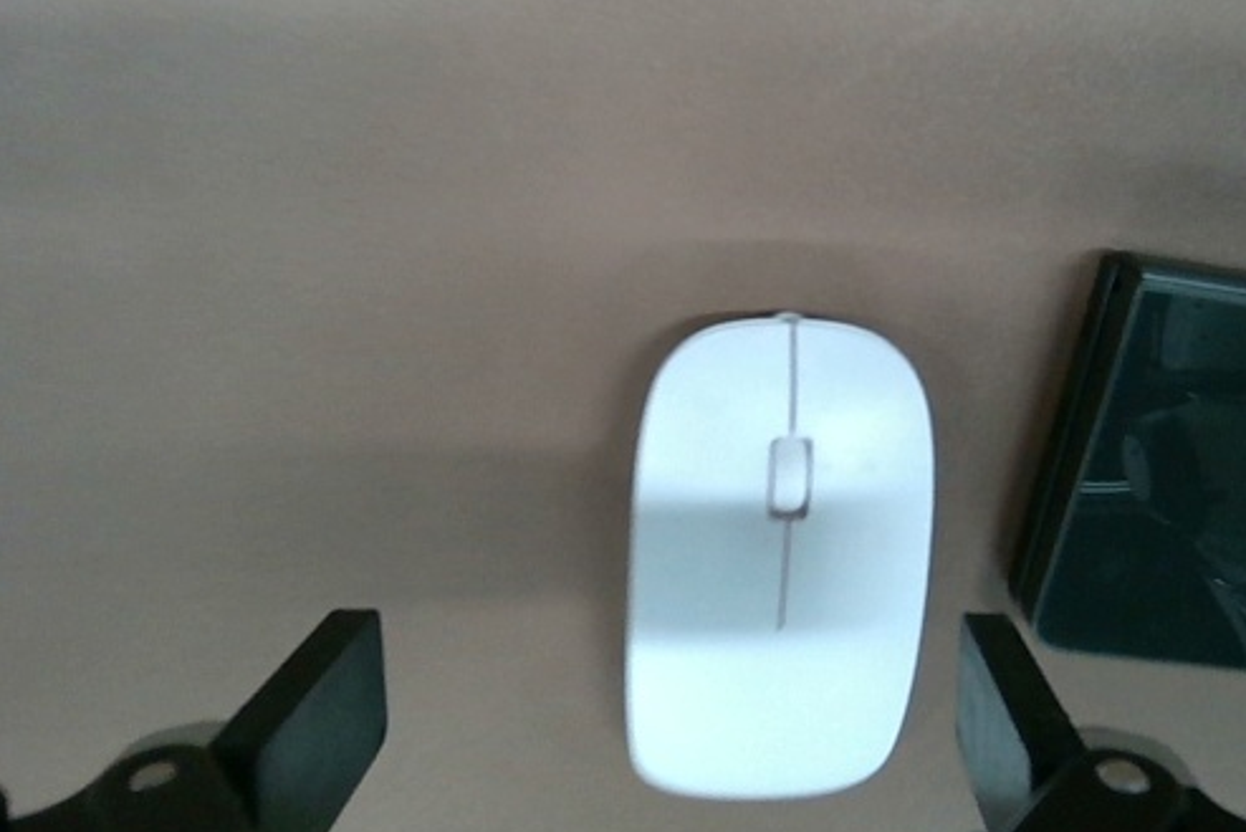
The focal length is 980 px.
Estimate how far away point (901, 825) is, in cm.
22.8
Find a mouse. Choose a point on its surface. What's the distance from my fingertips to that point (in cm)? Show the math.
Where the fingertips would meet: at (672, 679), depth ≈ 16.4 cm
Mouse: at (784, 443), depth ≈ 17.9 cm
Ahead = object depth - fingertip depth = 17.9 - 16.4 = 1.5 cm
Right of the fingertips ≈ 2.0 cm
Down from the fingertips ≈ -3.8 cm
Straight-line distance = sqrt(ahead^2 + right^2 + down^2) = sqrt(1.5^2 + 2.0^2 + (-3.8)^2) = 4.5 cm
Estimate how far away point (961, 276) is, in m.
0.189
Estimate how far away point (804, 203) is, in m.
0.183
